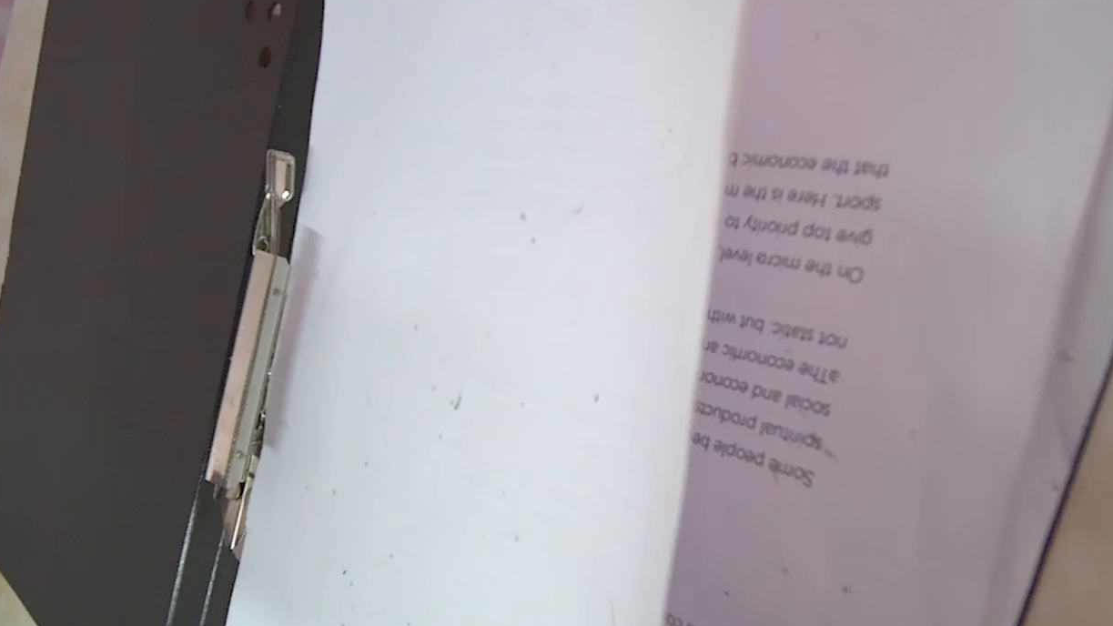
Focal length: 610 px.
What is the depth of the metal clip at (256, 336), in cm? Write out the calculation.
Real size ≈ 11.7 cm
Edges: (223, 510), (291, 155)
Apparent size = √((291 − 223)² + (510 − 155)²) = 361 px
Distance = focal length × real size / apparent size = 610 × 11.7 / 361 = 19.8 cm
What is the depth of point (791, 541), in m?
0.124
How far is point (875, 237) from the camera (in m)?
0.120
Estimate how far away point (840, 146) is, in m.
0.124
